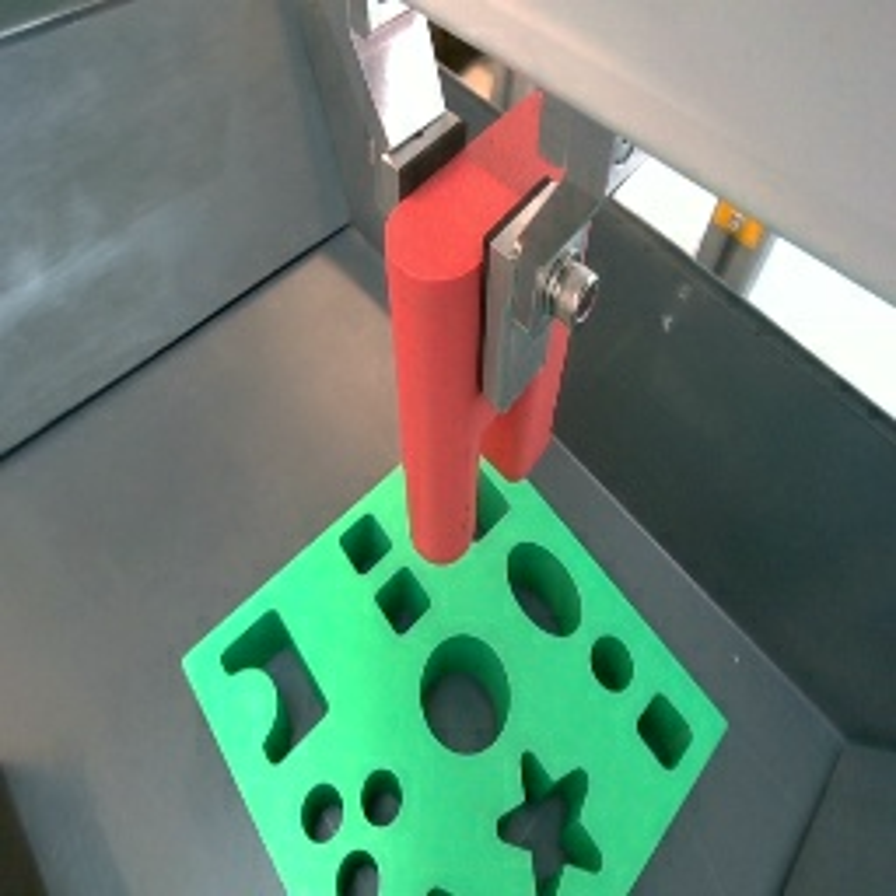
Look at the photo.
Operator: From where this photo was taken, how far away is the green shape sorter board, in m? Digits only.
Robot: 0.347
